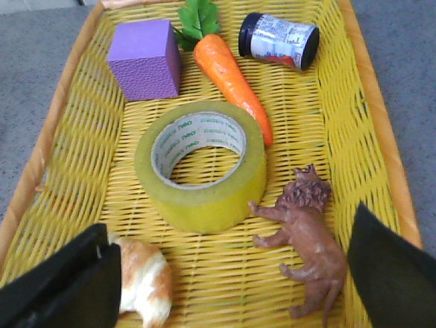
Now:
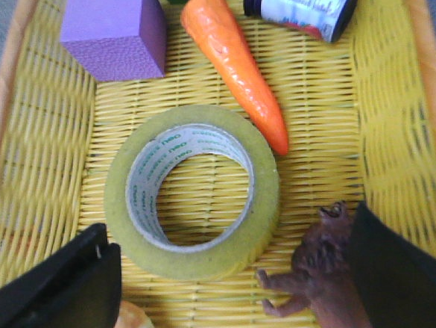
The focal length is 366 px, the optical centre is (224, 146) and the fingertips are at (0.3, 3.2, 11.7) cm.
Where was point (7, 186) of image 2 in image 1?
[55, 162]
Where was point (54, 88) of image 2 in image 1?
[96, 100]
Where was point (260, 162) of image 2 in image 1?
[250, 131]
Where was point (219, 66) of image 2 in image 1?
[220, 83]
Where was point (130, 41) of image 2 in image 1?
[158, 61]
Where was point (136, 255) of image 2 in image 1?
[158, 193]
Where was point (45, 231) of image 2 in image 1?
[79, 201]
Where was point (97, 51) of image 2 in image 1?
[132, 70]
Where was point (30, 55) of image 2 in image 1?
[82, 74]
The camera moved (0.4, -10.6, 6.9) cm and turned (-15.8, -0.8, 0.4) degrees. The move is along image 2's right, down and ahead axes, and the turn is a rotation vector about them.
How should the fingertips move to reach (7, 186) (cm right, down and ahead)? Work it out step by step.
Same point in image 1: (55, 162)
Lens distortion: small
Without the rotation = (55, 162) rotated by (15.8, 0.8, -0.4) degrees = (57, 61)
Shift in y = 61 - 186 = -125 px
Pixels from centre = 61 - 146 = -85 px
Depth = (focal length * move down - pixels from centre * move ahead) / shift = (366 * (-10.6) - (-85) * 6.9) / (-125) = (-3879.6 - (-586.5)) / (-125) = -3293.1 / (-125) = 26.3 cm
Right of the camera ≈ -15.4 cm
Down from the camera ≈ 2.9 cm
Offset = (right, down, depth) - fingertips = (-15.4, 2.9, 26.3) - (0.3, 3.2, 11.7) = (-15.7, -0.3, 14.6) cm
If I closed now, would that point be between the fingertips? no
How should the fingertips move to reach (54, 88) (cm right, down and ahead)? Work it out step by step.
Same point in image 1: (96, 100)
Lens distortion: small
Without the rotation = (96, 100) rotated by (15.8, 0.8, -0.4) degrees = (91, -8)
Shift in y = -8 - 88 = -96 px
Pixels from centre = -8 - 146 = -154 px
Depth = (focal length * move down - pixels from centre * move ahead) / shift = (366 * (-10.6) - (-154) * 6.9) / (-96) = (-3879.6 - (-1062.6)) / (-96) = -2817 / (-96) = 29.3 cm
Right of the camera ≈ -13.5 cm
Down from the camera ≈ -4.6 cm
Offset = (right, down, depth) - fingertips = (-13.5, -4.6, 29.3) - (0.3, 3.2, 11.7) = (-13.8, -7.8, 17.6) cm
If I closed now, would that point be between the fingertips? no
